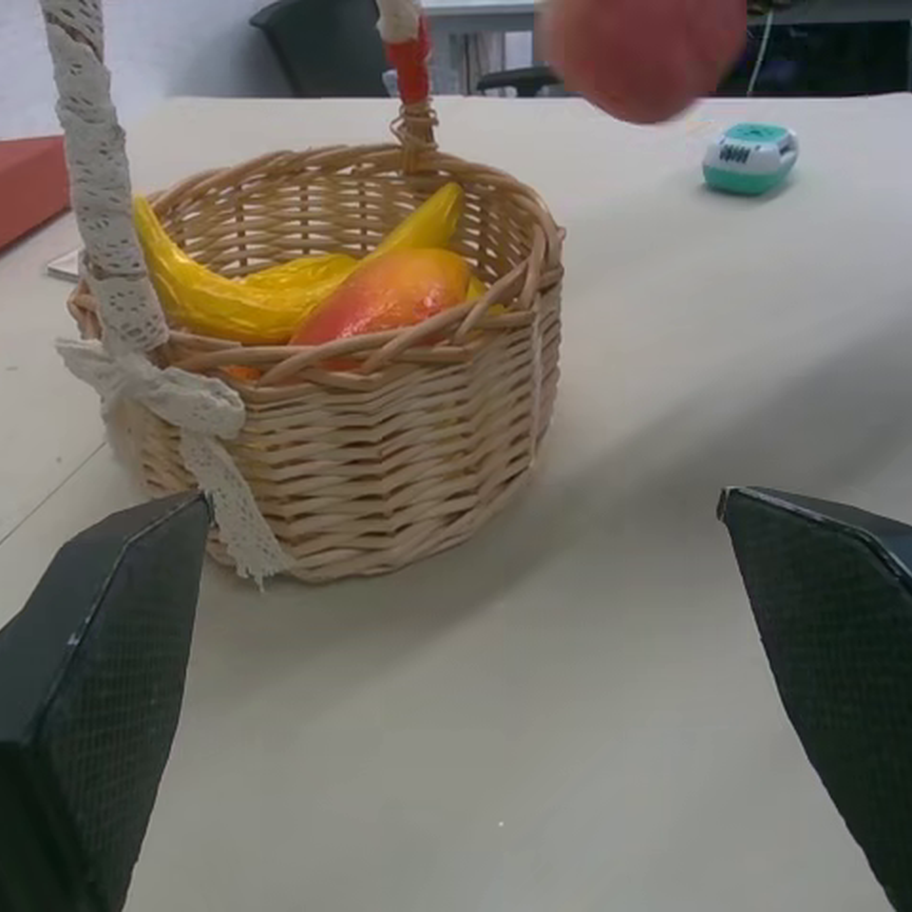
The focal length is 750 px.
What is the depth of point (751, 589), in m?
0.096
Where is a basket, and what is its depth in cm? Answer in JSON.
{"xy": [346, 380], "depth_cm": 21.7}
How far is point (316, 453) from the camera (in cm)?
23.3
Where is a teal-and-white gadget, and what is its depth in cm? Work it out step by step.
Location: (749, 156)
Edge pixels: (703, 159), (797, 159)
Size in the image = 797 - 703 = 94 px
Real size ≈ 6.0 cm
Distance = focal length * real size / size in the image = 750 * 6.0 / 94 = 47.9 cm
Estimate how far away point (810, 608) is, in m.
0.083
